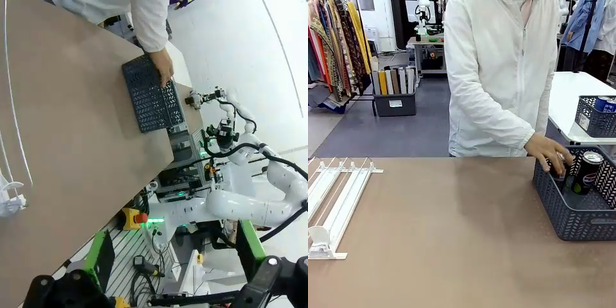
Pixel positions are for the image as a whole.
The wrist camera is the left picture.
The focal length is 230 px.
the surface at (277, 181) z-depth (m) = 0.89
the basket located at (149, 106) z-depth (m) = 0.83
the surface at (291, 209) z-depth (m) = 0.76
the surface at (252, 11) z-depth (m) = 3.12
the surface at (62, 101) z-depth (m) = 0.50
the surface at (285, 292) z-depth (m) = 0.09
